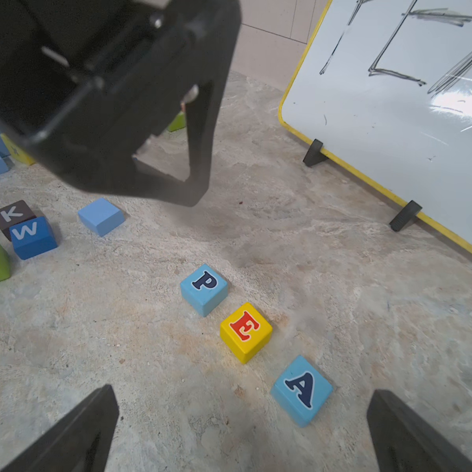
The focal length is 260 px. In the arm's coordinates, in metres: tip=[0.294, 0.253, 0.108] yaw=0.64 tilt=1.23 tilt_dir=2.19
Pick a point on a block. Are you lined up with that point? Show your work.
Block: at (302, 388)
Where the gripper would land if it went straight down: (231, 454)
Error right in the picture ~ 0.045 m
Error up in the picture ~ 0.032 m
Picture right, in the arm's axes = (cos(yaw), sin(yaw)) = (cos(0.64), sin(0.64)) = (0.802, 0.597)
Picture up, in the arm's axes = (-sin(yaw), cos(yaw)) = (-0.597, 0.802)
Move = error right * picture right + error up * picture up = 0.045 * (0.802, 0.597) + 0.032 * (-0.597, 0.802) = (0.017, 0.053) m
Target = tip + move = (0.294, 0.253) + (0.017, 0.053) = (0.311, 0.306) m
Length of the move = sqrt(0.017**2 + 0.053**2) = 0.056 m
Lined up (within 0.02 m)? 0.056 >= 0.02, so no
